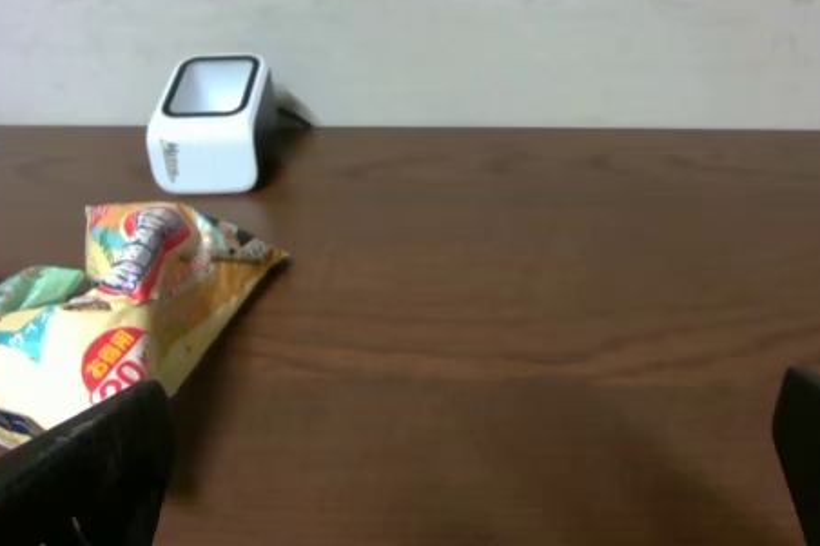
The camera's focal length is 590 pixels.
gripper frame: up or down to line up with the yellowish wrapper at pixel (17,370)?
down

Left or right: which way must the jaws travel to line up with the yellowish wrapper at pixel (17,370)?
left

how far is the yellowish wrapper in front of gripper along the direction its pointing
0.108 m

